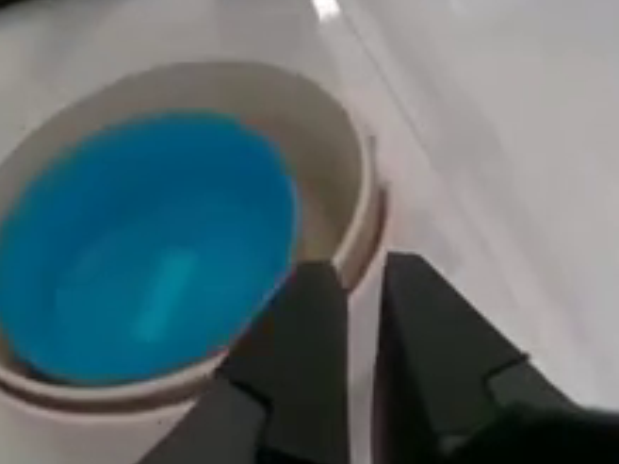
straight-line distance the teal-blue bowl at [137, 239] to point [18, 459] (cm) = 12.0
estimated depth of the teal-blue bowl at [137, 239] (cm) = 39.6
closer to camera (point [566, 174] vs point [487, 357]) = point [487, 357]
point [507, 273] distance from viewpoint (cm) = 44.1
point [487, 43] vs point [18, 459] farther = point [487, 43]
